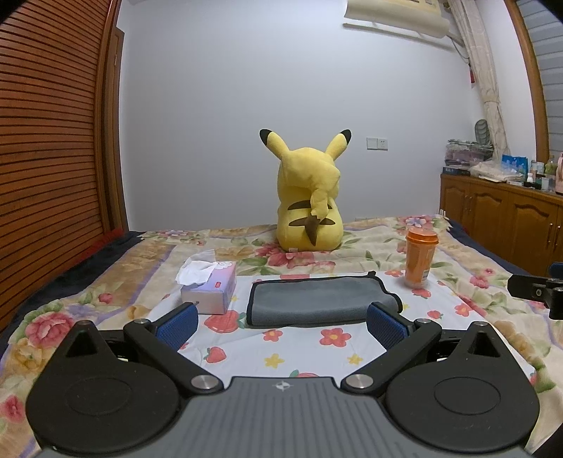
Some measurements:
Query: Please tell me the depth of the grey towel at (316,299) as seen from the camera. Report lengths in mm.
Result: Around 528 mm
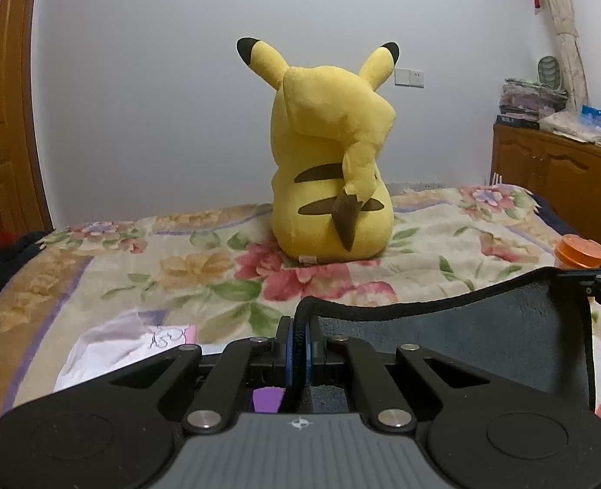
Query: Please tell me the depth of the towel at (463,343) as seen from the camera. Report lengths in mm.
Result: Around 189 mm
